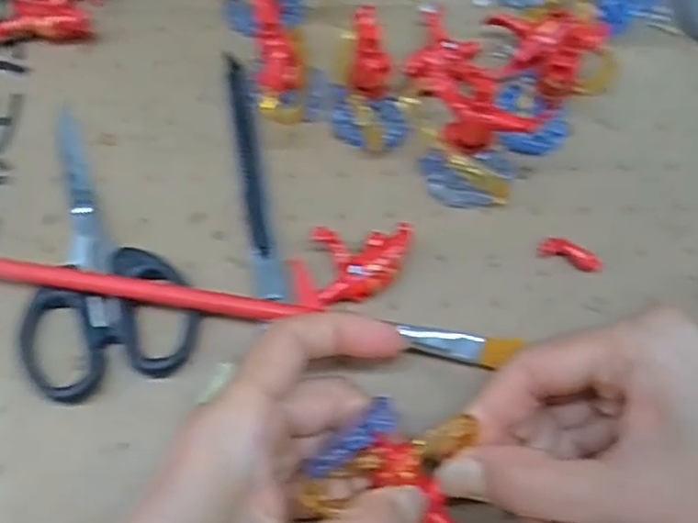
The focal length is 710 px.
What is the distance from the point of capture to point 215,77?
12.64 inches

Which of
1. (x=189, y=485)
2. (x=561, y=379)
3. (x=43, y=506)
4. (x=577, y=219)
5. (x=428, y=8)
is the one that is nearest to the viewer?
(x=189, y=485)

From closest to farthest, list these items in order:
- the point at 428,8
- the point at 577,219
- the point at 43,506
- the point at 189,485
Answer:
the point at 189,485
the point at 43,506
the point at 577,219
the point at 428,8

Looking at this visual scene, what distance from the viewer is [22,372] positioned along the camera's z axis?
0.865 ft

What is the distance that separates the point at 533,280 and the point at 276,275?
0.100 meters

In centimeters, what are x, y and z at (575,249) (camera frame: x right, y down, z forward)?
(8.9, -0.5, 28.0)

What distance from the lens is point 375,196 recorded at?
0.971 ft

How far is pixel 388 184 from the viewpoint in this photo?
298 mm

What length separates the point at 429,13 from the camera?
330 millimetres

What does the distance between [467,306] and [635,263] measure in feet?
0.233

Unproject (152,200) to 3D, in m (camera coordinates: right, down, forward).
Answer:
(-0.082, -0.025, 0.295)

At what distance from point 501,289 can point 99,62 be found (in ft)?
0.673

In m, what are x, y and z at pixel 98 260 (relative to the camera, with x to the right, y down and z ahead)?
(-0.099, -0.001, 0.280)

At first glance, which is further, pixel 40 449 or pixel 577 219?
pixel 577 219

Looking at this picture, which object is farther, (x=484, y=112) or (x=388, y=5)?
(x=388, y=5)

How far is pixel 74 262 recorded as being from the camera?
0.280 m

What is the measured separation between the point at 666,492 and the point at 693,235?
134 millimetres

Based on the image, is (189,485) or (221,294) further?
(221,294)

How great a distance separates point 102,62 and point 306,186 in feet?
0.375

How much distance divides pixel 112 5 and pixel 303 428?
223mm

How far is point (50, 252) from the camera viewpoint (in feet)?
0.936

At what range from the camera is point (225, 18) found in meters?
0.331

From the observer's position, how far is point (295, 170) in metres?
0.299
